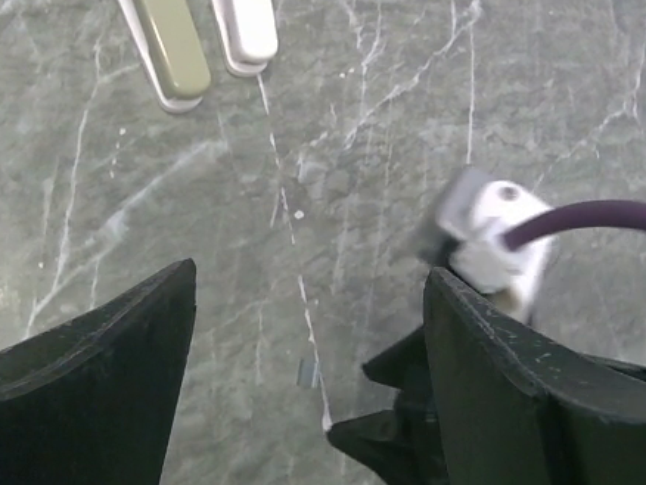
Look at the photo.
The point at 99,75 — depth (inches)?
14.3 inches
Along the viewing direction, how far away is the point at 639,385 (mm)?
77 millimeters
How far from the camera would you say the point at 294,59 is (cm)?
42.7 centimeters
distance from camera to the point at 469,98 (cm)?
49.5 centimeters
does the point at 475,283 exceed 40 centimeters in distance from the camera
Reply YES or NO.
NO
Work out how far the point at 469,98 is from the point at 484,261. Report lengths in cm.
33.2 centimeters
